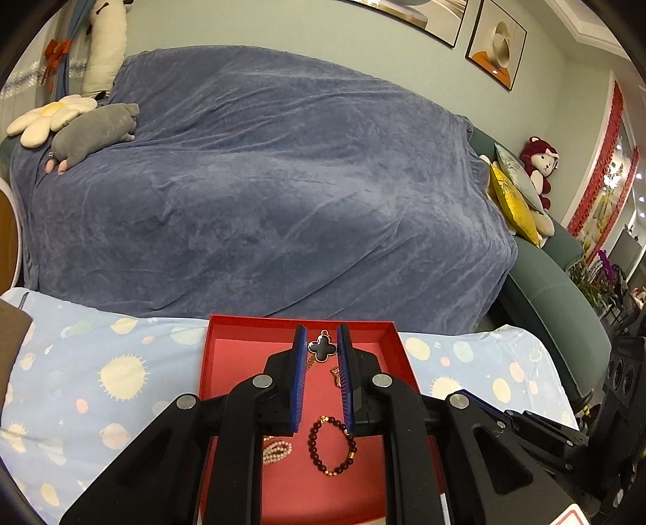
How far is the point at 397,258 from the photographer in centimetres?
78.6

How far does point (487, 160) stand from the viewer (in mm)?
1183

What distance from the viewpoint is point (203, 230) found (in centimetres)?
62.5

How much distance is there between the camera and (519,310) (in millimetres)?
860

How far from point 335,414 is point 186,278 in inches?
24.62

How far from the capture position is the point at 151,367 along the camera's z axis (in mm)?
229

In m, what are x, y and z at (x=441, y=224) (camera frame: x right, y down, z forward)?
(0.418, -0.169, 0.817)

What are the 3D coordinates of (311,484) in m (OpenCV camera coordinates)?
(-0.014, 0.219, 0.188)

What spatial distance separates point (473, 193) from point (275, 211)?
1.01 meters

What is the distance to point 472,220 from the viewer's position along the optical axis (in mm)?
926

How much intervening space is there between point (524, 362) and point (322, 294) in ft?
1.98

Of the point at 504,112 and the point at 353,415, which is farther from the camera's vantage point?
the point at 504,112

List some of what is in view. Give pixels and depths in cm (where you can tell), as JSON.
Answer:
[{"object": "soft grey-blue blanket", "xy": [263, 182], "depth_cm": 66.8}, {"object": "white flower pillow", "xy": [49, 119]}, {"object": "grey stuffed animal", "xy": [95, 135]}]

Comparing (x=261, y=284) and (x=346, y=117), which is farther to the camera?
(x=346, y=117)

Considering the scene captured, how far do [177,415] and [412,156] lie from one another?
48.44 inches

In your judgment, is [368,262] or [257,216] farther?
[368,262]

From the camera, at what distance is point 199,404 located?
65 mm

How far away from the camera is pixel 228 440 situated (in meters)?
0.05
